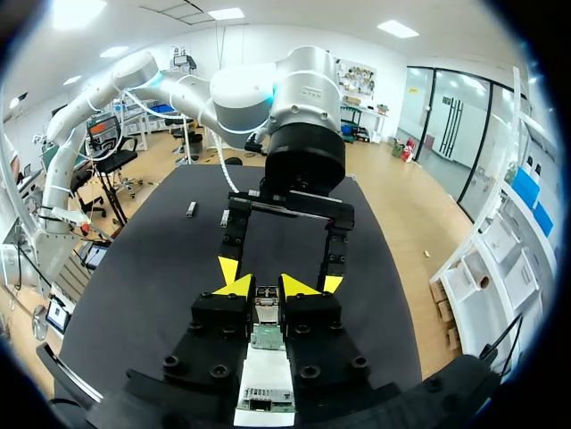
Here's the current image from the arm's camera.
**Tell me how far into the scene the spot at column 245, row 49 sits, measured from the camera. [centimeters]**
Approximately 277.1 cm.

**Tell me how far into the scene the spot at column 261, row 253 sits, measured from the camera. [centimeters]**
Approximately 37.1 cm.

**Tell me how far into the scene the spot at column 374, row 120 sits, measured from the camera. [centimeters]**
Approximately 351.8 cm.

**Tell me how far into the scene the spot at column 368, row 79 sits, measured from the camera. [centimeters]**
Approximately 296.6 cm.

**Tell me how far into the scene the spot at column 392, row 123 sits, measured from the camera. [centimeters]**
Approximately 352.4 cm.

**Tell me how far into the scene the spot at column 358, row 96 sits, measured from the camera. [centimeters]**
Approximately 324.4 cm.

